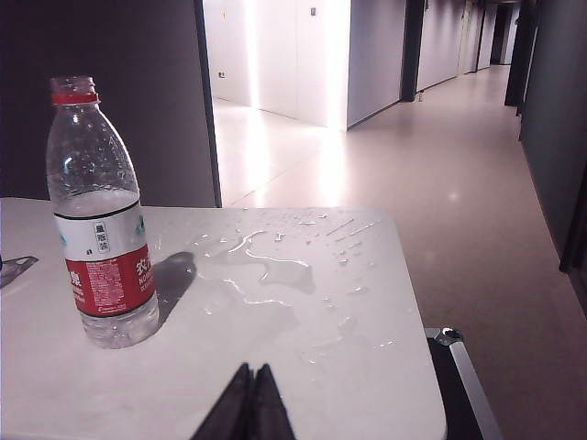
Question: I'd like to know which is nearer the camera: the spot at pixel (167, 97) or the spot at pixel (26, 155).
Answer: The spot at pixel (26, 155)

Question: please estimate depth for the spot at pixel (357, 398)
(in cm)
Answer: 32.2 cm

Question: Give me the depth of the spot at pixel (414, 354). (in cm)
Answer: 36.7 cm

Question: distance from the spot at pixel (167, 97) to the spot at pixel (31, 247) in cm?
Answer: 186.0 cm

